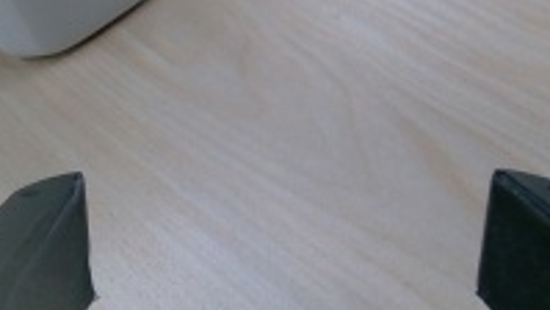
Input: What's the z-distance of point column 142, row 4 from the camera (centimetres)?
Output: 20.8
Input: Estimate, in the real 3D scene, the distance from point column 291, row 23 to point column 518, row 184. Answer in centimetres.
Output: 12.0
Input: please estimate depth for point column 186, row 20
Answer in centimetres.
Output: 20.1
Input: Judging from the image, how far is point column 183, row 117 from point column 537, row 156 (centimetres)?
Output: 9.7
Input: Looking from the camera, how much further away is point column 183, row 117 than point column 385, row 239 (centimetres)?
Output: 2.7
